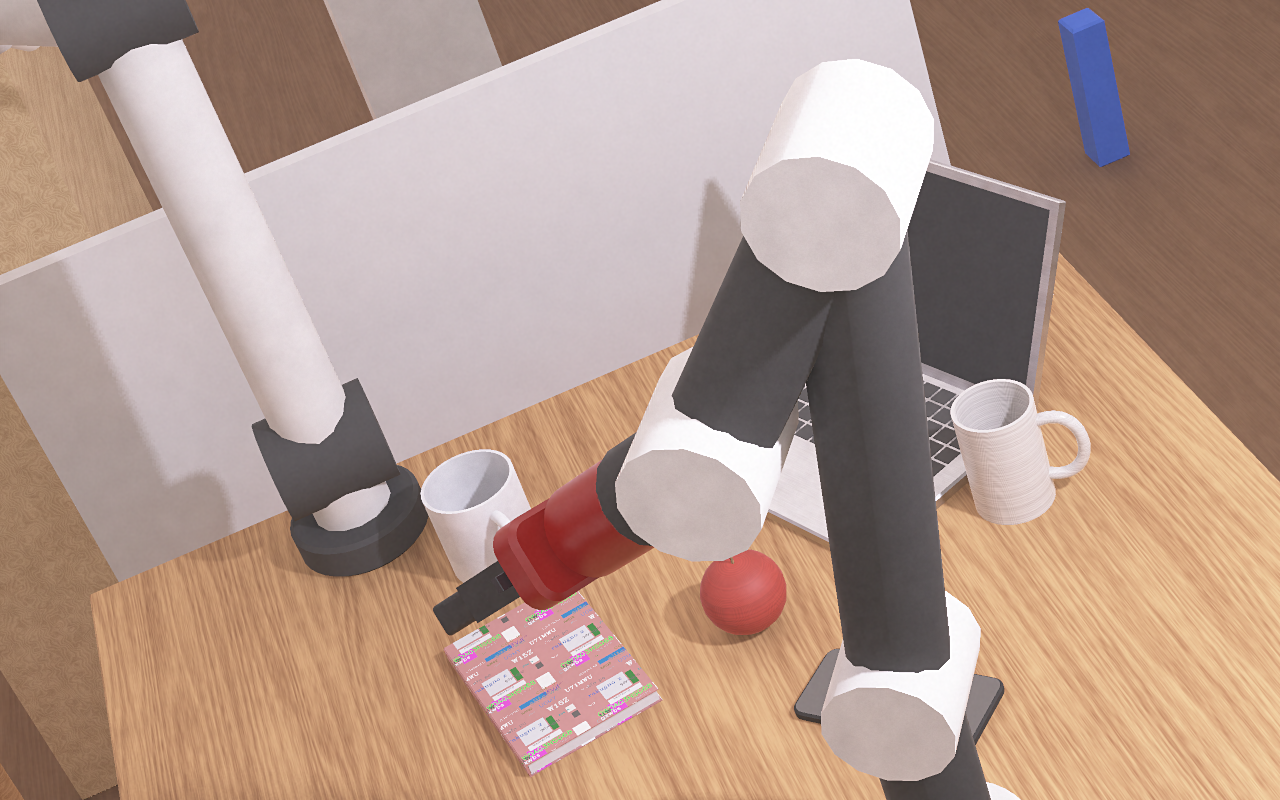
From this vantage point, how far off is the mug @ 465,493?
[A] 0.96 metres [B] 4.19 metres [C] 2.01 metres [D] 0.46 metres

[C] 2.01 metres

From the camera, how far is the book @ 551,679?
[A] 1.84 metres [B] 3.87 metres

[A] 1.84 metres

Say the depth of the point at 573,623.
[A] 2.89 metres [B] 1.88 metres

[B] 1.88 metres

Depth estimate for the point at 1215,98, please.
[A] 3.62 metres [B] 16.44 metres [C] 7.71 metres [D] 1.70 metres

[A] 3.62 metres

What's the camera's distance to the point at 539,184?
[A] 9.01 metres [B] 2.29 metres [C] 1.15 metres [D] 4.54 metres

[B] 2.29 metres

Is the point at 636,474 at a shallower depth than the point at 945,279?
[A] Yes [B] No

[A] Yes

